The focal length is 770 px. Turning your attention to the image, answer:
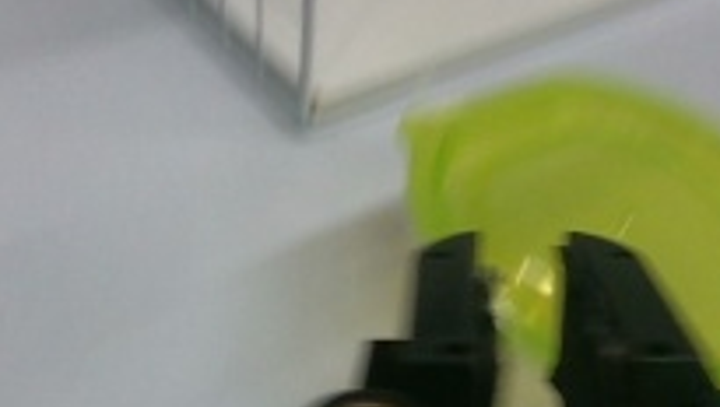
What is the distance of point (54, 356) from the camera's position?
20.4cm

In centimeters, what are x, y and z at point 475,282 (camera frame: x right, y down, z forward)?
(1.5, 1.0, 9.5)

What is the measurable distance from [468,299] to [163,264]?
15.4 centimetres

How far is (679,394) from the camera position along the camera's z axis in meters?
0.074

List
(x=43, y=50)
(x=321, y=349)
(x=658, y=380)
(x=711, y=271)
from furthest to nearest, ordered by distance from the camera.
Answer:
(x=43, y=50) > (x=321, y=349) > (x=711, y=271) > (x=658, y=380)

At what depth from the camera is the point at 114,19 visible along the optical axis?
0.305 meters

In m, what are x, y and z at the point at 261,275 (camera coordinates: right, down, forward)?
(-0.028, 0.022, 0.228)

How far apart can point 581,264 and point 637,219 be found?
3.52 inches

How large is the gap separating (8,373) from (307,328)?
0.248 feet

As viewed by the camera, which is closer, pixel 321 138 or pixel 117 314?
pixel 117 314

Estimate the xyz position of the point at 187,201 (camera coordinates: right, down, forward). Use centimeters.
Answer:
(-5.2, 0.0, 24.6)

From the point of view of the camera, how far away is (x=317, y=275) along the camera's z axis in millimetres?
229

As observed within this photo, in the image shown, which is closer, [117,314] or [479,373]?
[479,373]

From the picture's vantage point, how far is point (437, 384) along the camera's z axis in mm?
79

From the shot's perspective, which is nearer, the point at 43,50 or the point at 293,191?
the point at 293,191

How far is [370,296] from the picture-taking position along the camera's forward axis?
22.6 centimetres

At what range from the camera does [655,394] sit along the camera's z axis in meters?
0.074

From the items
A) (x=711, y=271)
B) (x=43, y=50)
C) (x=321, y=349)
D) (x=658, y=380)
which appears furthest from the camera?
(x=43, y=50)

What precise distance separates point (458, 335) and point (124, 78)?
8.92 inches

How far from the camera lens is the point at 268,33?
29.0cm

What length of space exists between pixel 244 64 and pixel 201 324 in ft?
0.372

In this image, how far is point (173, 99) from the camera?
0.277 m

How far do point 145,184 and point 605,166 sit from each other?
0.466 feet
